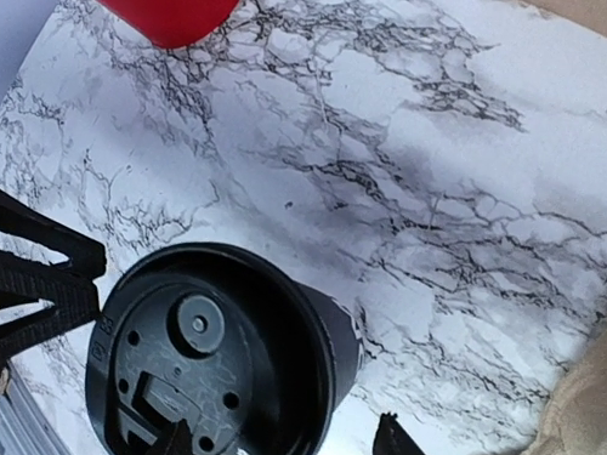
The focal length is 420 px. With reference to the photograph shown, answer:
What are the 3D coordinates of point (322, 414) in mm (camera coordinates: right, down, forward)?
(6, 52, 109)

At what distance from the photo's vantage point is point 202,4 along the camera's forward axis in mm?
279

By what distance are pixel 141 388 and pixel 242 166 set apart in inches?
6.94

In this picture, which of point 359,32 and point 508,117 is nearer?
point 508,117

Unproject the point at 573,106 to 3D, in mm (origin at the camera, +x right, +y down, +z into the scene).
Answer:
(153, -68, 197)

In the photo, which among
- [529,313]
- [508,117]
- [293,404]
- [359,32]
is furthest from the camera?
[359,32]

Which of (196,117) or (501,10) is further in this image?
(196,117)

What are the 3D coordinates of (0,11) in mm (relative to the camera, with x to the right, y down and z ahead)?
(-389, -284, 394)

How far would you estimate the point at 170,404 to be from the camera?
113 millimetres

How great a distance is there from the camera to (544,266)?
19.1cm

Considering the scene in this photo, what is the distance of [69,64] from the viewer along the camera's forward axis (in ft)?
1.245

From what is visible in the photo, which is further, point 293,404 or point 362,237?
point 362,237

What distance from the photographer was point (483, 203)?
209mm

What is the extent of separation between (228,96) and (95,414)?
0.228m

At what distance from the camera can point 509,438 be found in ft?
0.592

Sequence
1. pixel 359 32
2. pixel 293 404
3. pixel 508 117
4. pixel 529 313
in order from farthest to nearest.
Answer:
pixel 359 32 → pixel 508 117 → pixel 529 313 → pixel 293 404

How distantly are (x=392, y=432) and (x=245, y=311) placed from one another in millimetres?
49

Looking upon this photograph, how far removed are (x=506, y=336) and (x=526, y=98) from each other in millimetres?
131

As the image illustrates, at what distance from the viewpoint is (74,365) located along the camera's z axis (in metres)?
0.297

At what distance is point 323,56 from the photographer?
26.1 cm

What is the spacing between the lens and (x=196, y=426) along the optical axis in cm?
10.9

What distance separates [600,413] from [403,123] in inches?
7.23
